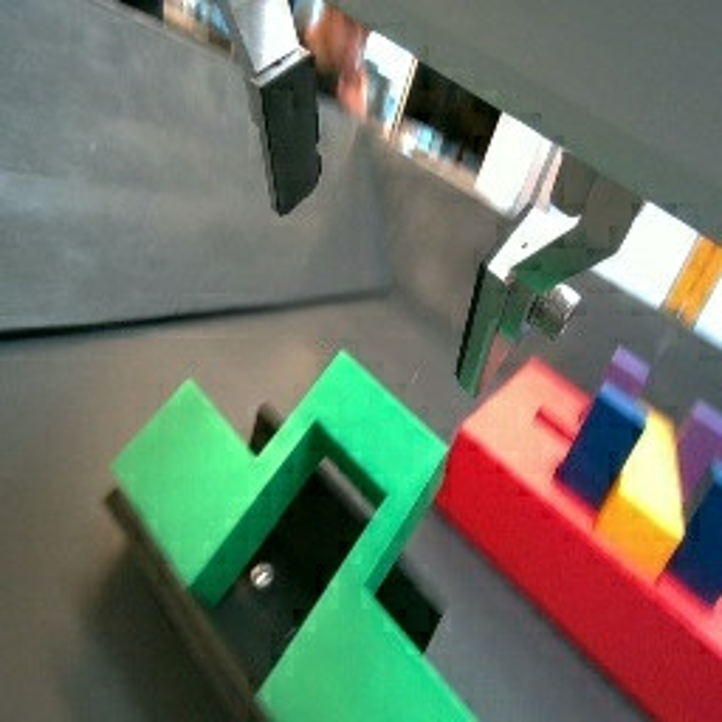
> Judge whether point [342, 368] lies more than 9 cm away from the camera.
Yes.
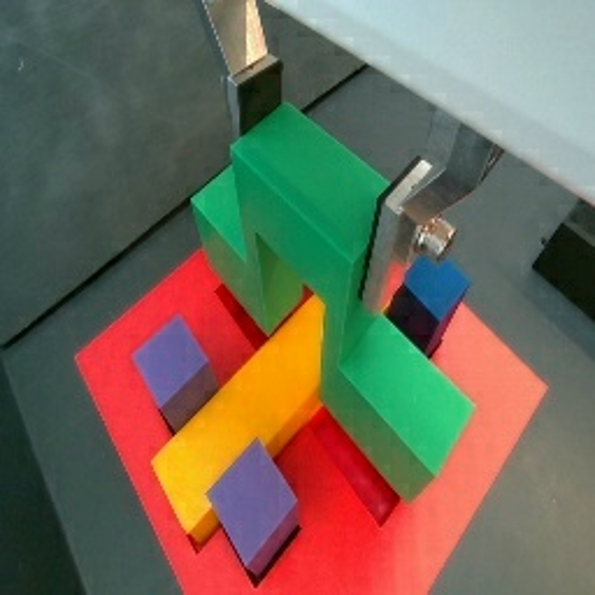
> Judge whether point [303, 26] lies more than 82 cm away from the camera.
No.
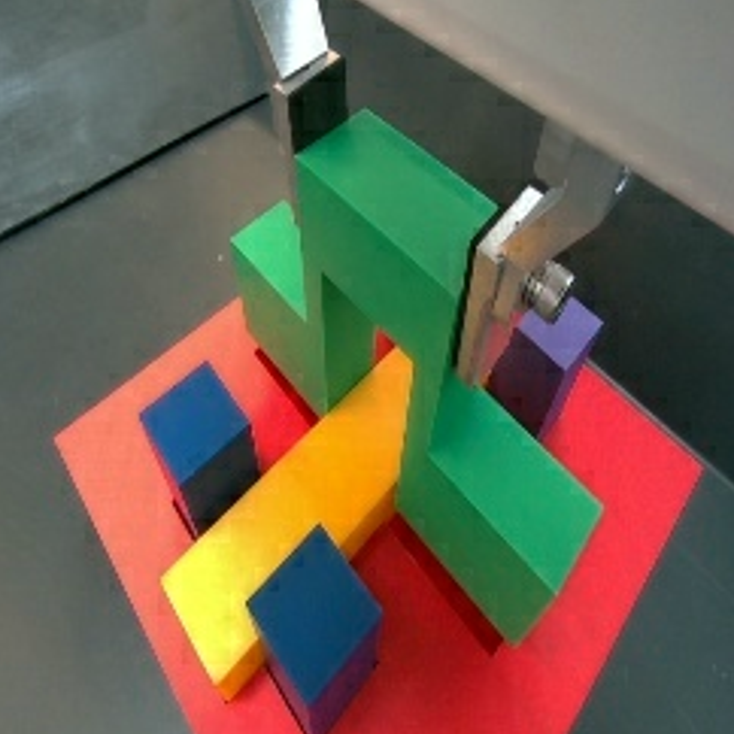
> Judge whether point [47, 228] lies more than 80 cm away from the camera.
No.
